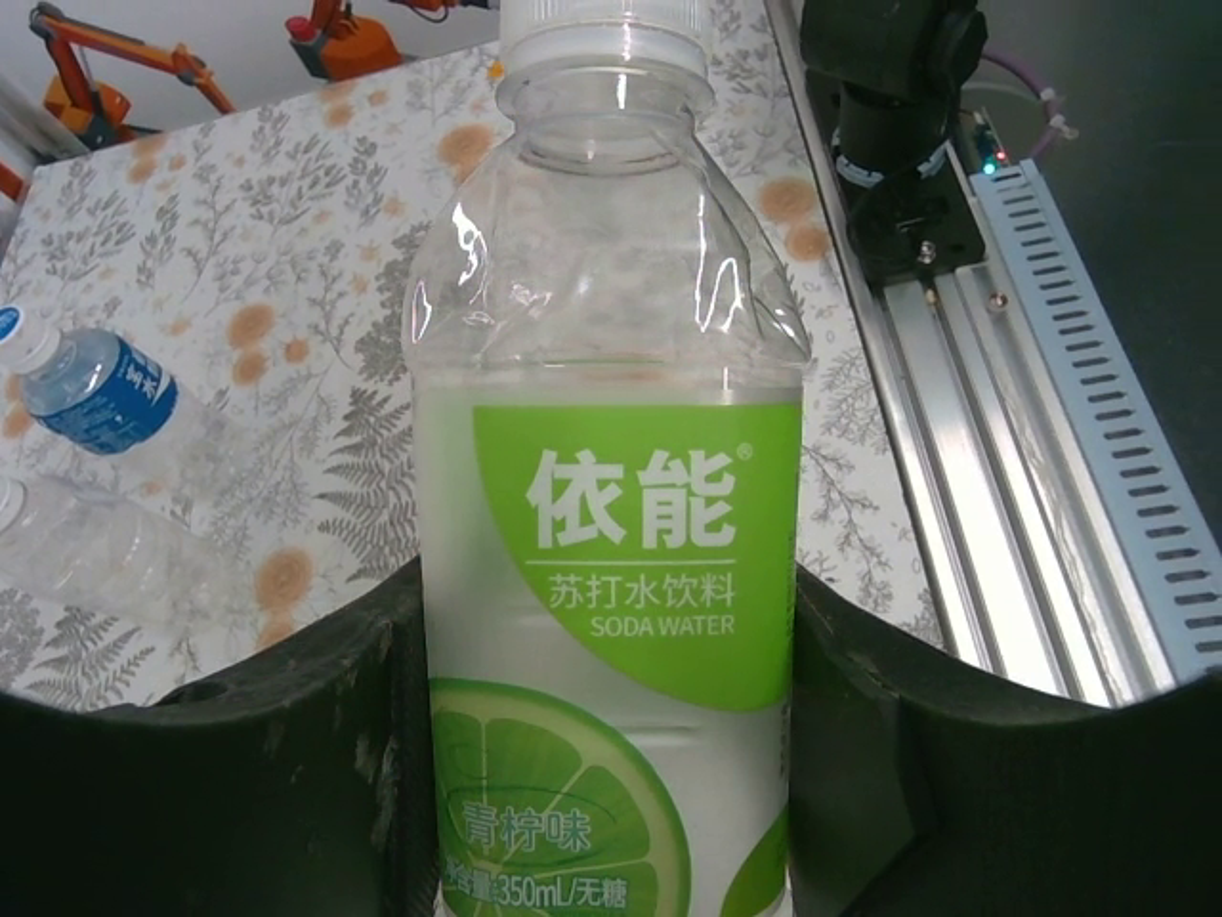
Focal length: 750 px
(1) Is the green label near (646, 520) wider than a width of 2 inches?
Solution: no
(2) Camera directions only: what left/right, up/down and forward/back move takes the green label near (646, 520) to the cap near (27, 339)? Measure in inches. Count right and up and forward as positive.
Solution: [-11.9, +2.8, +11.4]
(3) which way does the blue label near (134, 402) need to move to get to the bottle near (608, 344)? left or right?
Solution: right
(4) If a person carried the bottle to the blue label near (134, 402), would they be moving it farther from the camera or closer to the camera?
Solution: farther
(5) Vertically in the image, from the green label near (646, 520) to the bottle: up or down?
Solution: up
